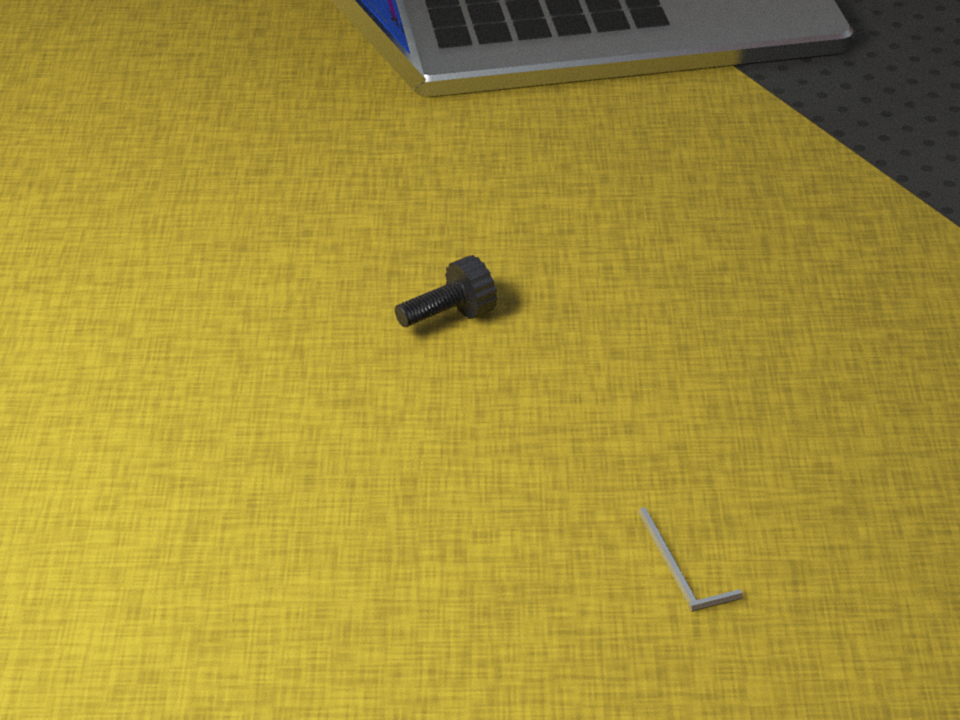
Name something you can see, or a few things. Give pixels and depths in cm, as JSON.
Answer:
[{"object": "bolt", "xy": [457, 292], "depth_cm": 77.8}]

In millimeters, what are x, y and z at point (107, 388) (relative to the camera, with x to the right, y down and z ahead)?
(-144, 11, 759)

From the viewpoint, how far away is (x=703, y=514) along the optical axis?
0.702 metres

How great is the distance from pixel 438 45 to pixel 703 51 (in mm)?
124

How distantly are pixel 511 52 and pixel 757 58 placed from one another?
11.6cm

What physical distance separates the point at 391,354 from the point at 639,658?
0.592 feet

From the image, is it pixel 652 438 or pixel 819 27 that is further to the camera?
pixel 819 27

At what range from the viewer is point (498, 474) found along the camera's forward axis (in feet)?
2.361

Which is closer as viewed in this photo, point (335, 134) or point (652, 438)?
point (652, 438)

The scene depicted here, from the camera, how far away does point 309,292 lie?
803mm

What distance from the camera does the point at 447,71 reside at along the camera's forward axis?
90.6 centimetres

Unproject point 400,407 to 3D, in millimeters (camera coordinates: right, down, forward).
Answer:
(-30, 18, 749)

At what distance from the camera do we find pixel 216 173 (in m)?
0.869

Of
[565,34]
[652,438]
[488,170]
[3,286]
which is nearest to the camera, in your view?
[652,438]

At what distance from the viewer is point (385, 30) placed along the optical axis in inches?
34.96

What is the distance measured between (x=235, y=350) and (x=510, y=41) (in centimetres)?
23.7

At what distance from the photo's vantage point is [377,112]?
2.967ft

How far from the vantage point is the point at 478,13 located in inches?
37.15
